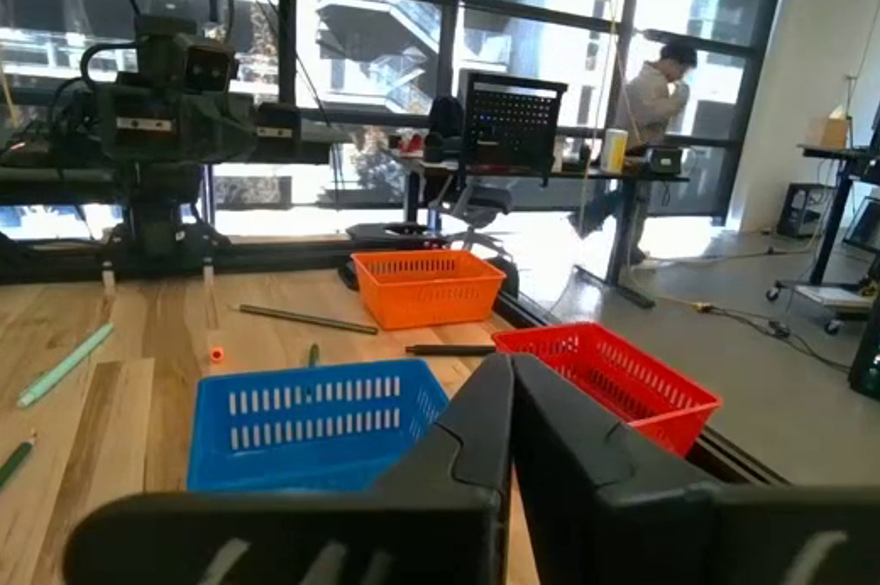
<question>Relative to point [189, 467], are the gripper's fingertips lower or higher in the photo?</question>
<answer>higher</answer>
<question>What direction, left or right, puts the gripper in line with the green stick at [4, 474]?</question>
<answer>left</answer>
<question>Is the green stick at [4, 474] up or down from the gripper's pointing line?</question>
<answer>down</answer>
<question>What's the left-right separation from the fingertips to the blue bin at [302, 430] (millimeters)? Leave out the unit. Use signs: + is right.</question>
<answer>-121</answer>
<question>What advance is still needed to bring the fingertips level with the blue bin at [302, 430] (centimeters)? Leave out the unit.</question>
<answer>21.8</answer>
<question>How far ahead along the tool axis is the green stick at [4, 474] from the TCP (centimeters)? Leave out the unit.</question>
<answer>16.6</answer>
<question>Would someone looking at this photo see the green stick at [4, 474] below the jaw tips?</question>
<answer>yes</answer>
